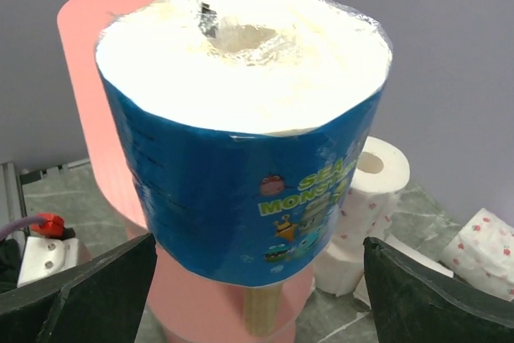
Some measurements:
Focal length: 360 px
<question>From fingertips to the blue-wrapped paper towel roll at <242, 87>, what's the distance? Answer in mm.</question>
<answer>63</answer>
<question>How far is the blue roll at <242, 192> laterally from where the fingertips are? Answer in mm.</question>
<answer>4 to the left</answer>
